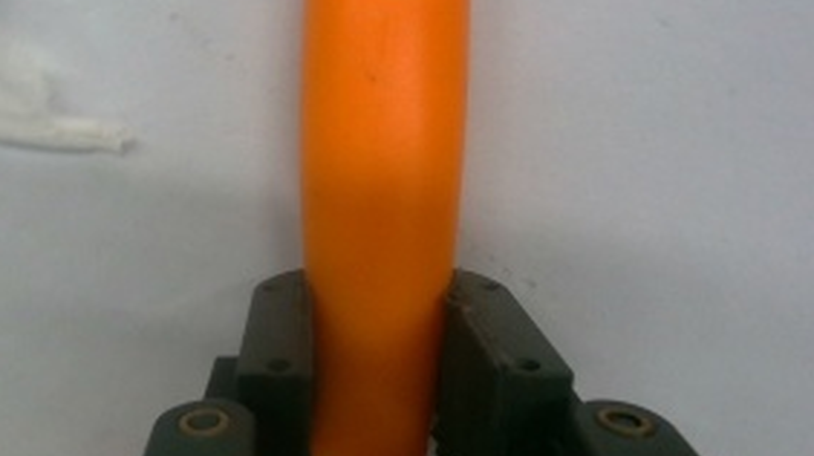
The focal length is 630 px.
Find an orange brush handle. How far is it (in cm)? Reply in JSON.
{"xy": [385, 157], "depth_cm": 8.0}
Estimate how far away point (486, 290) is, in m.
0.09
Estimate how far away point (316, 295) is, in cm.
8.8
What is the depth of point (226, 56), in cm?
10.6
